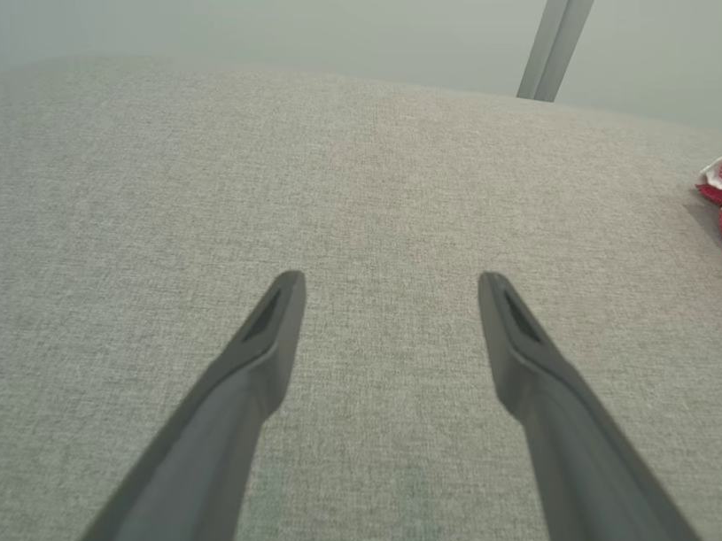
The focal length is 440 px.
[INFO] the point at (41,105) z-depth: 282 millimeters
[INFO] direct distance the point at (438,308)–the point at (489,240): 57 millimeters
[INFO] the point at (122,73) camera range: 325 millimeters
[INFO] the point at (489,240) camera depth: 223 millimeters
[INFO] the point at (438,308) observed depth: 190 millimeters
